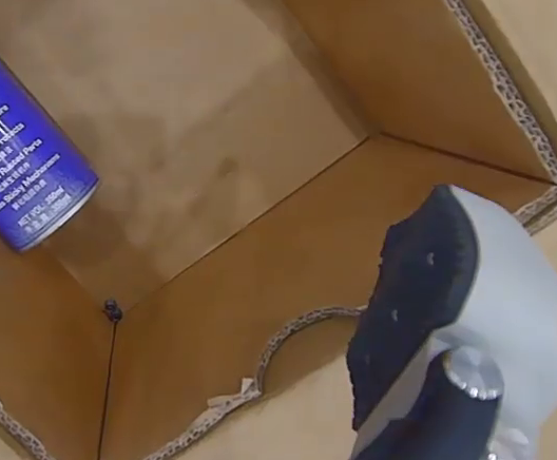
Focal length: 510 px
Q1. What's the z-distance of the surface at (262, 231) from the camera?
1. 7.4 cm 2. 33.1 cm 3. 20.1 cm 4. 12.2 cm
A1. 2

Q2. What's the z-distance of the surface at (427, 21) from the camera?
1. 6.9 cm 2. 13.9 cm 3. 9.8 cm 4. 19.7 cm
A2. 4

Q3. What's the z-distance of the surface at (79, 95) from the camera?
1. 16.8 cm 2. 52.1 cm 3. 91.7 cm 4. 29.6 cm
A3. 4

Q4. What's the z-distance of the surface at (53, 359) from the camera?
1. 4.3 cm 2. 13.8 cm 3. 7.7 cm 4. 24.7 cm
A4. 4

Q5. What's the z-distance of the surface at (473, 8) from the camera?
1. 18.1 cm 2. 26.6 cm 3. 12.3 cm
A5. 1

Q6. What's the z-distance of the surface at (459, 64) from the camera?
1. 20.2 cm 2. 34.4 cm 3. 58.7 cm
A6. 1

